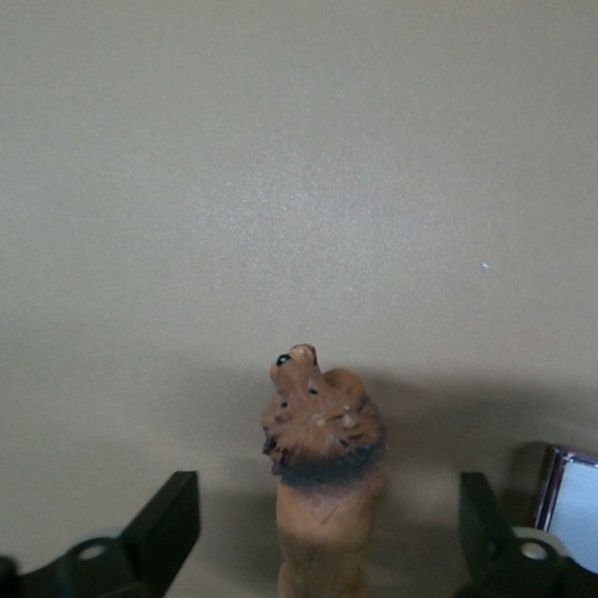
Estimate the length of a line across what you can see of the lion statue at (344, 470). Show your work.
Real size ~ 2.9 cm
Edges: (272, 470), (383, 470)
Apparent size = 383 - 272 = 111 px
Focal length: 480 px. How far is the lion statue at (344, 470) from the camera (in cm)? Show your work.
Distance = focal length * real size / apparent size = 480 * 2.9 / 111 = 12.5 cm
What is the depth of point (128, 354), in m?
0.19
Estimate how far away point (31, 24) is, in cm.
19.6
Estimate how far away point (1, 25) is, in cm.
19.6
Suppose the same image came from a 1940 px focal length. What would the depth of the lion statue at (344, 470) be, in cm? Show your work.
Distance = focal length * real size / apparent size = 1940 * 2.9 / 111 = 50.7 cm
